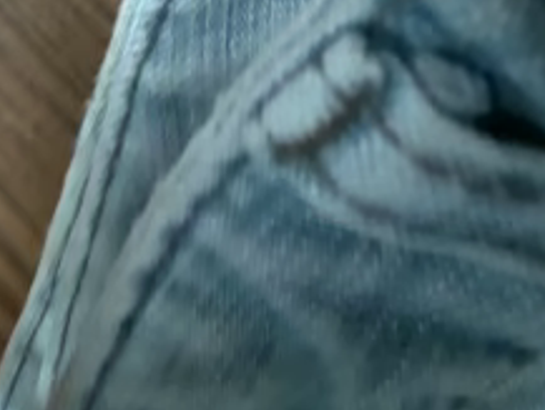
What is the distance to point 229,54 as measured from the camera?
0.10m

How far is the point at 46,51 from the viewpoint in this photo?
102mm

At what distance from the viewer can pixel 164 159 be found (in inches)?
4.20

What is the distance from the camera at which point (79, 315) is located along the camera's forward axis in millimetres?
116

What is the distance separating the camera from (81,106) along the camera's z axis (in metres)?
0.11

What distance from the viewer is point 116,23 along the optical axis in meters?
0.10

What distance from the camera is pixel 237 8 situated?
0.10 meters

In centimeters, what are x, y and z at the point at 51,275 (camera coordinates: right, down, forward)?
(-3.1, 1.0, 11.5)

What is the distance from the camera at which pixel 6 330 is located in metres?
0.12

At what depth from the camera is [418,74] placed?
0.10m
